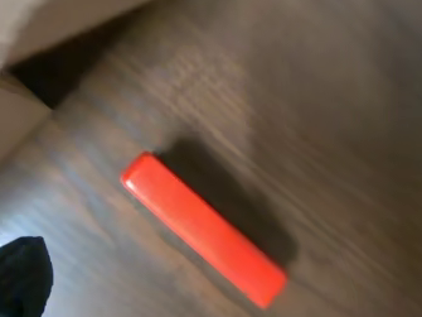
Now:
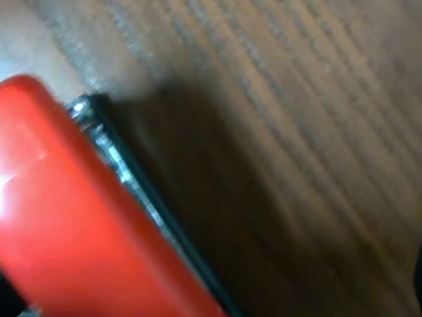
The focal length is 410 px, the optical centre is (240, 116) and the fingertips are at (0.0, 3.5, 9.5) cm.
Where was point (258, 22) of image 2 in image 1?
[210, 107]
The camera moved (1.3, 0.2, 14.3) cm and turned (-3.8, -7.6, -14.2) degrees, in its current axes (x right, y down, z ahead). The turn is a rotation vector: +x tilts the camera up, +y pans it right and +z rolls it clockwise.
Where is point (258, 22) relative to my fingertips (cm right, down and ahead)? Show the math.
Same point in image 1: (210, 107)
Lens distortion: small
With the camera's turn undone = (210, 107) rotated by (3.8, 7.6, 14.2) degrees = (270, 80)
Parallax in y = 80 - 22 = 58 px
Pixels from centre = 80 - 116 = -36 px
Depth = (focal length * move down - pixels from centre * move ahead) / parallax = (410 * 0.2 - (-36) * 14.3) / 58 = (82 - (-514.8)) / 58 = 596.8 / 58 = 10.3 cm
Right of the camera = (x - centre x) * depth / focal length = (258 - 240) * 10.3 / 410 = 0.5 cm
Down from the camera = (y - centre y) * depth / focal length = (22 - 116) * 10.3 / 410 = -2.4 cm
Offset = (right, down, depth) - fingertips = (0.5, -2.4, 10.3) - (0.0, 3.5, 9.5) = (0.5, -5.9, 0.8) cm
Between the fingers? no
